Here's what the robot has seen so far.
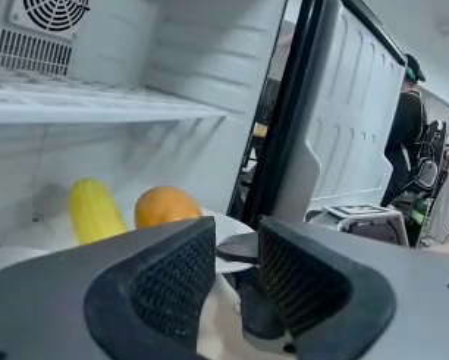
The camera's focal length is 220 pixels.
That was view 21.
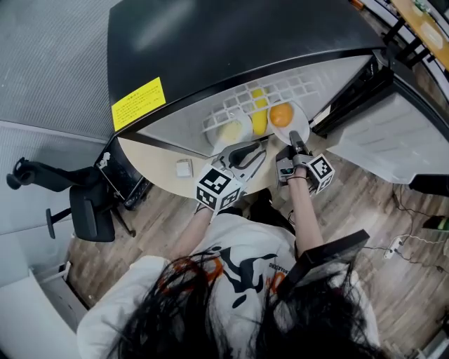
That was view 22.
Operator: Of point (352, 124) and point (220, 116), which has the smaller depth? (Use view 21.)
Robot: Between point (352, 124) and point (220, 116), the lens is nearest to point (220, 116).
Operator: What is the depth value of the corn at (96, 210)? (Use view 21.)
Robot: The corn at (96, 210) has a depth from the camera of 0.218 m.
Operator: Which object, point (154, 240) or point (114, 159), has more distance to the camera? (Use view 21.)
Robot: Comparing point (154, 240) with point (114, 159), the object at greater depth is point (114, 159).
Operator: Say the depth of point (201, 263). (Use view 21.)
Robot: The estimated depth of point (201, 263) from the camera is 0.113 m.
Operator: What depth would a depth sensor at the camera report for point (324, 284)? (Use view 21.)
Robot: Relative to the camera, point (324, 284) sits at a depth of 0.076 m.
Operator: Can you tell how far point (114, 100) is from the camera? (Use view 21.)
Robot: The camera is separated from point (114, 100) by 0.141 m.
